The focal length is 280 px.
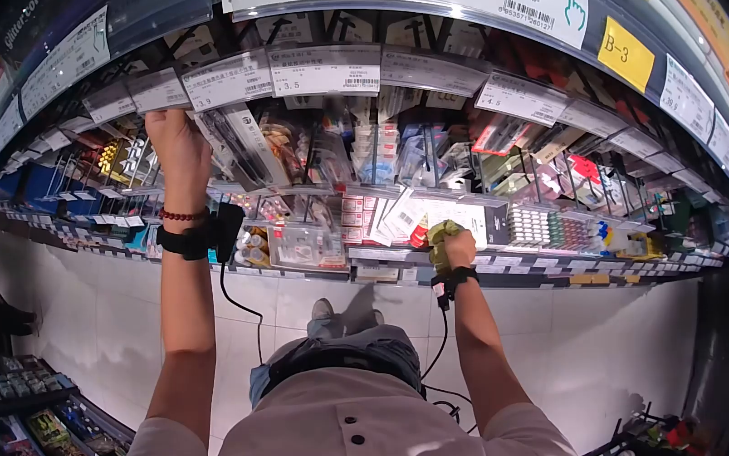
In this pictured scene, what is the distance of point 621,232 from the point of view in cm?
64.4

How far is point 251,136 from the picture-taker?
0.27 m

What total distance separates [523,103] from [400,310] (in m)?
1.21

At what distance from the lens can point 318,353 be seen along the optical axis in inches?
16.23

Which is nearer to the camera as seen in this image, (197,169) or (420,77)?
(420,77)

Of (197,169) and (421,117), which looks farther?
(421,117)

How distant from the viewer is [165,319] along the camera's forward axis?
0.26 metres

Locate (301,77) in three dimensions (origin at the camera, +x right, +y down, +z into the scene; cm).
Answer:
(-4.6, -11.1, 17.9)

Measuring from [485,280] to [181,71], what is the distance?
1.31 metres

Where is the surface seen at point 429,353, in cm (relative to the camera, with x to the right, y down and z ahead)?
(31.8, 61.3, 124.6)

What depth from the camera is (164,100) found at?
18.0 centimetres

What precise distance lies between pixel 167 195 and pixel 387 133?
0.38m

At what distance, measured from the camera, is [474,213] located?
68.5 centimetres

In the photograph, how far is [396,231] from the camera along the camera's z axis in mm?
674

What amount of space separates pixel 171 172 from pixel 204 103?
77 mm

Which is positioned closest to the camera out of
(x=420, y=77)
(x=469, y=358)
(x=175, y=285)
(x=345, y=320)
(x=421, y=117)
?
(x=420, y=77)

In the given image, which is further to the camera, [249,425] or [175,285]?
[175,285]

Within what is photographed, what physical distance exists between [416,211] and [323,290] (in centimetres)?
78.2

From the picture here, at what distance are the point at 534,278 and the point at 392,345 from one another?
3.430 feet

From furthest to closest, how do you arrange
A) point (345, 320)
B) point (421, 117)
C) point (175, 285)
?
point (345, 320)
point (421, 117)
point (175, 285)

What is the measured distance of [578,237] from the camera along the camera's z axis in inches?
25.57

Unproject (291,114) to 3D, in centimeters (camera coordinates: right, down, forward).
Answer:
(-14.6, -22.9, 51.7)

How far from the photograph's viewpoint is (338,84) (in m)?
0.19
